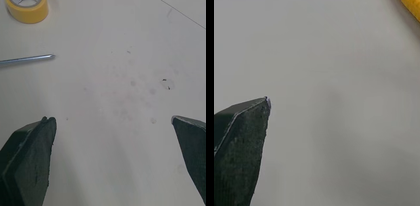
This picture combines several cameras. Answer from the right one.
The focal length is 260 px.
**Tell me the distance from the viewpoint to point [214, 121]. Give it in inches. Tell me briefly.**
Relative to the camera, point [214, 121] sits at a depth of 2.9 inches.

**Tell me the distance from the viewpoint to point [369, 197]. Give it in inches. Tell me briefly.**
Relative to the camera, point [369, 197] sits at a depth of 4.4 inches.

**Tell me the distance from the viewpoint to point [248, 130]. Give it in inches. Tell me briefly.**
Relative to the camera, point [248, 130] sits at a depth of 3.1 inches.

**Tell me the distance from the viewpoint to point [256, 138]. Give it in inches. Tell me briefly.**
Relative to the camera, point [256, 138] sits at a depth of 3.4 inches.

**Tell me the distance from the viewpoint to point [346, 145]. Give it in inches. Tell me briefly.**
Relative to the camera, point [346, 145] sits at a depth of 5.1 inches.

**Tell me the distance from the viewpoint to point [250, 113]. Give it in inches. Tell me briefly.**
Relative to the camera, point [250, 113] sits at a depth of 3.2 inches.

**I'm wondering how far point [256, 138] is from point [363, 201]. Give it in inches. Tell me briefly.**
Going straight from point [363, 201] to point [256, 138] covers 2.3 inches.

